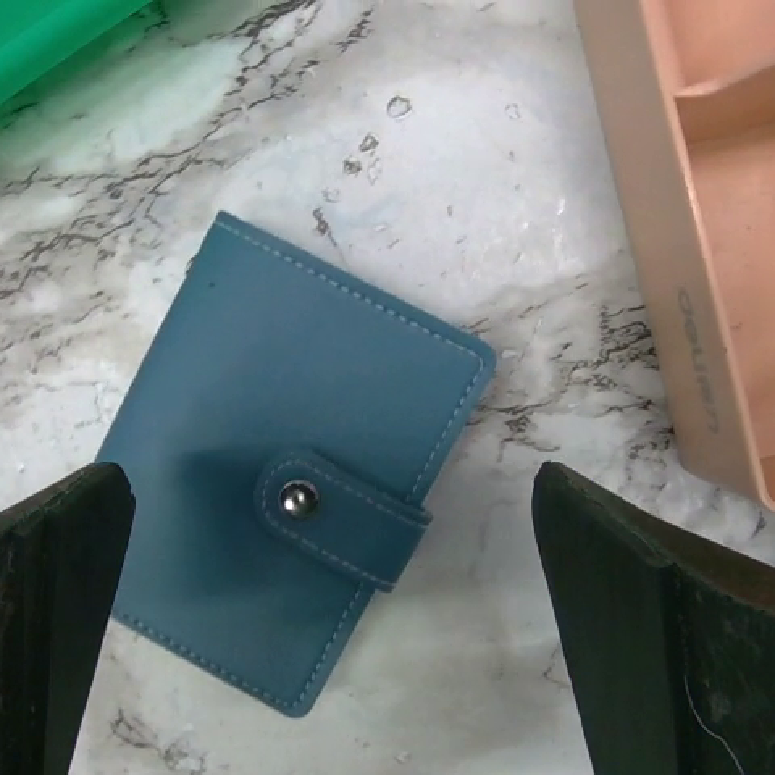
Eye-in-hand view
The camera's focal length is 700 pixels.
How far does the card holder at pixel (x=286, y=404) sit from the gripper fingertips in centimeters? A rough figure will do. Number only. 3
